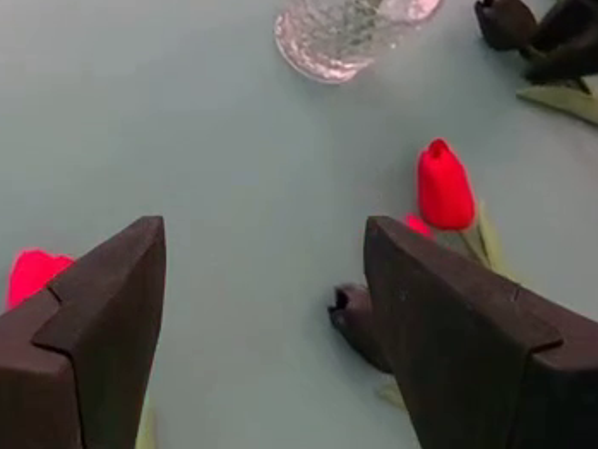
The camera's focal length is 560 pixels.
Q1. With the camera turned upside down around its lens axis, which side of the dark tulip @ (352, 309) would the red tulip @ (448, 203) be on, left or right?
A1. Left

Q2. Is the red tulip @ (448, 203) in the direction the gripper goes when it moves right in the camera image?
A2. Yes

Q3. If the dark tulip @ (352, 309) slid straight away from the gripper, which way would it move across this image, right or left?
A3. Right

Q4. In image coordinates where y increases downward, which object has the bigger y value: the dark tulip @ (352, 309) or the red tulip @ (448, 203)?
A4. The dark tulip

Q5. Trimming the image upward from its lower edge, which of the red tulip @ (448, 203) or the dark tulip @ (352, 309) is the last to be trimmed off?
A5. The red tulip

